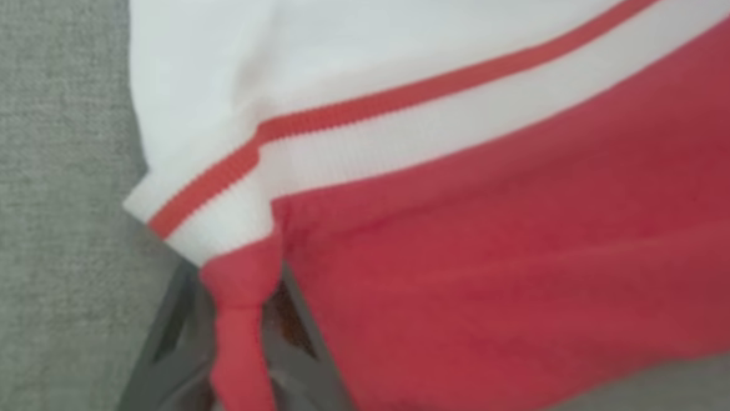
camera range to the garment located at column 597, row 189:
0.12 m
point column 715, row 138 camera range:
0.13 m
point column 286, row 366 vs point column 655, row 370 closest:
Point column 286, row 366
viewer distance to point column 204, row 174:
0.09 m
